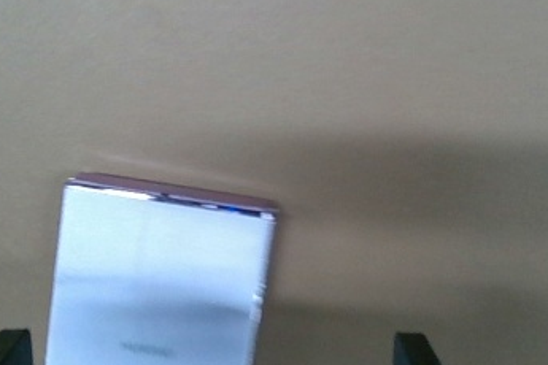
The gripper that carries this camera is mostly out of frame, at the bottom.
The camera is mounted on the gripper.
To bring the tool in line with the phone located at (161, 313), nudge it left.
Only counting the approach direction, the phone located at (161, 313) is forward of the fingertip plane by 53 millimetres.
